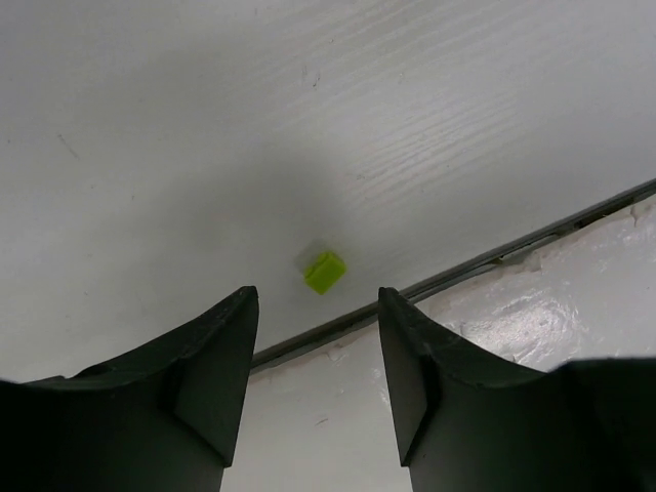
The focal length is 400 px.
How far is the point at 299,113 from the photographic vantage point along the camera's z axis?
5.67 inches

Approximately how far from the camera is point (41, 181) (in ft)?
0.463

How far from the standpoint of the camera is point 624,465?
2.9cm

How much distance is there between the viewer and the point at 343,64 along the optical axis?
0.140 metres

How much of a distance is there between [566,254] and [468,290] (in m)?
0.047

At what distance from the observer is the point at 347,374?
191mm

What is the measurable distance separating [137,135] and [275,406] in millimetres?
133

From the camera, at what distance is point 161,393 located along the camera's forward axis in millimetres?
68

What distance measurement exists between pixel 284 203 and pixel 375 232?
40 mm

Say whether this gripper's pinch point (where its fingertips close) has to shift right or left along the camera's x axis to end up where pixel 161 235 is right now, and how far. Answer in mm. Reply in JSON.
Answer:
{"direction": "left", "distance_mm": 60}

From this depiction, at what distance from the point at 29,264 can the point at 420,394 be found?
15.5 cm

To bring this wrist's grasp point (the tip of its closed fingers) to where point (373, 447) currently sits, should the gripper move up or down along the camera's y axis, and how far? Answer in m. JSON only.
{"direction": "down", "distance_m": 0.088}

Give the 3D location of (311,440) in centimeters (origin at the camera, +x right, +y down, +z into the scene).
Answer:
(-1.0, 9.6, 20.4)

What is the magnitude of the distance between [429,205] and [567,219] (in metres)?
0.066

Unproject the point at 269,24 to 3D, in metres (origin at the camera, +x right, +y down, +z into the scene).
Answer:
(-0.020, -0.075, 0.132)

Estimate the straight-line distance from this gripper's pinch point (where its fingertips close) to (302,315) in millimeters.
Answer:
32

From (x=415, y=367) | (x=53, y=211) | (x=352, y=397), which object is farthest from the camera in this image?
(x=352, y=397)

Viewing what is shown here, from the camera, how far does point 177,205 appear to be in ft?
0.497

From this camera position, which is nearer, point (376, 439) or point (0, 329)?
point (0, 329)

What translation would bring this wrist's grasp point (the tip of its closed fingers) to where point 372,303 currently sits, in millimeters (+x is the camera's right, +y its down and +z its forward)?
(25, 7, 32)

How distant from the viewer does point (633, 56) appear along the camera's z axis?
152 mm

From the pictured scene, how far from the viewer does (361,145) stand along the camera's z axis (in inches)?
5.97

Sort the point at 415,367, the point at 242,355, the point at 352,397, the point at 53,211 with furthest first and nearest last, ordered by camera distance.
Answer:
the point at 352,397 > the point at 53,211 > the point at 242,355 > the point at 415,367

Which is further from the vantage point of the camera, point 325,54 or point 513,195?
point 513,195

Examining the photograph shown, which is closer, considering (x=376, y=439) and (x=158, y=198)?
(x=158, y=198)

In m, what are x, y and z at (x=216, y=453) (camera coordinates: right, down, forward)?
(-0.028, 0.050, 0.098)

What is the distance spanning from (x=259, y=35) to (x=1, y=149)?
0.096m
